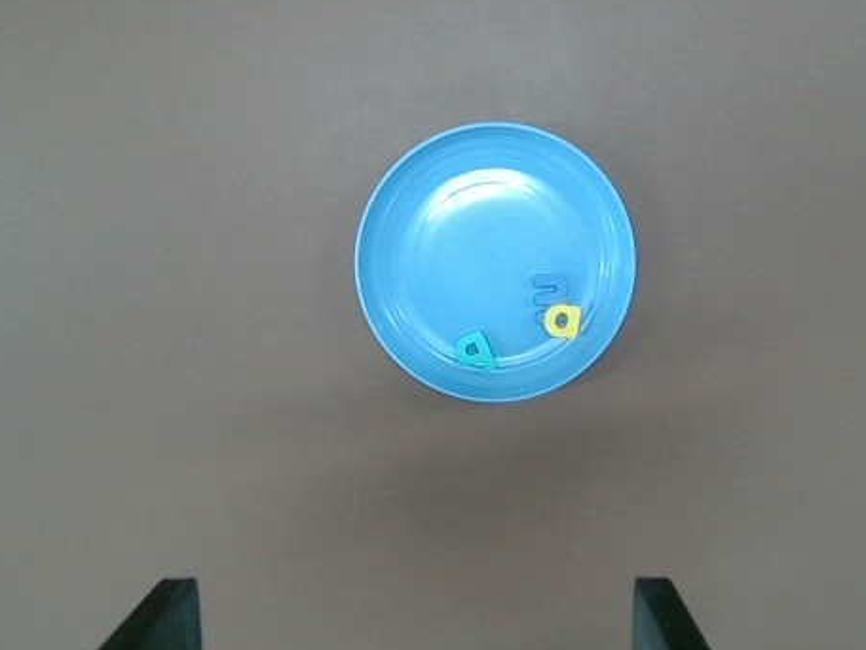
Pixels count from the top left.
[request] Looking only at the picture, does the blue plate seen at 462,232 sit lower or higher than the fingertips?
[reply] Higher
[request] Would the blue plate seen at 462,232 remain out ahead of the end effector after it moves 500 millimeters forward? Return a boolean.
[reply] False
